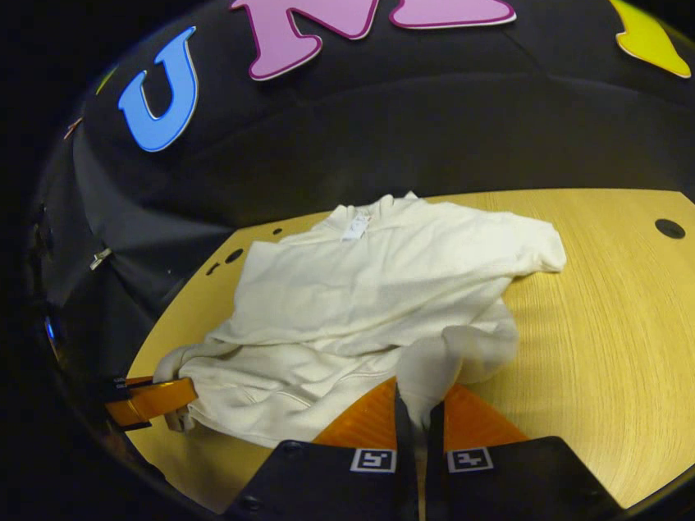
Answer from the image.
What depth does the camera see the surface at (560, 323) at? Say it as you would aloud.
one hundred eighty millimetres
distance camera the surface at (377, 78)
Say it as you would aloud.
two hundred seventy-four millimetres
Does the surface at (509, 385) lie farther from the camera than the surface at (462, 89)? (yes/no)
no
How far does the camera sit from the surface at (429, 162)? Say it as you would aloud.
three hundred eighty-eight millimetres
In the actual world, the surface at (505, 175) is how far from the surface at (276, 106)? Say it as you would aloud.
three hundred ninety-eight millimetres
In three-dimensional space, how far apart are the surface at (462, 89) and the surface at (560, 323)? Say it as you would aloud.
three hundred forty-five millimetres
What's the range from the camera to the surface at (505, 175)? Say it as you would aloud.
three hundred sixty-two millimetres
